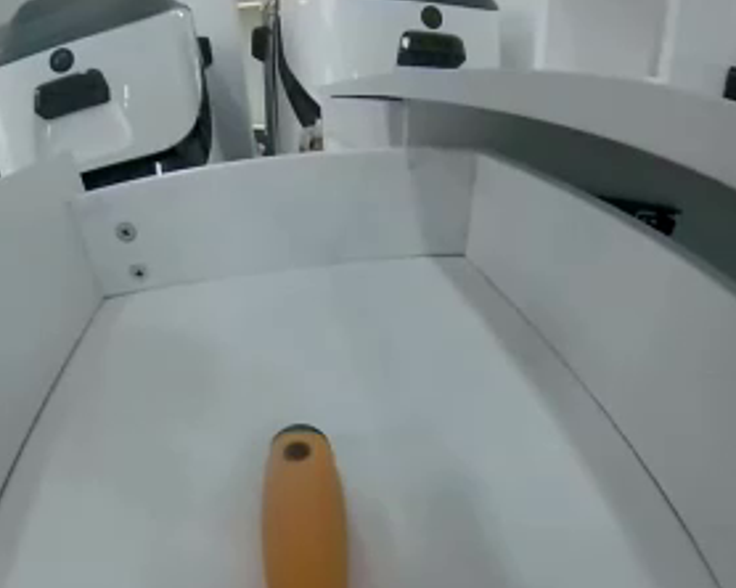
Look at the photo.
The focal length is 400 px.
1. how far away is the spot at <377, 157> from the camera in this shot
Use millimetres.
About 297 mm
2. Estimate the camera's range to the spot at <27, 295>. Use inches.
About 7.3 in
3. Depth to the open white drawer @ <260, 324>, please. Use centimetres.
About 24.3 cm
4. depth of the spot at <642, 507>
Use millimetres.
About 131 mm
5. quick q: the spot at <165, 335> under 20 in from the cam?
Yes
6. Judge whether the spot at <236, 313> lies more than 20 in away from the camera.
No
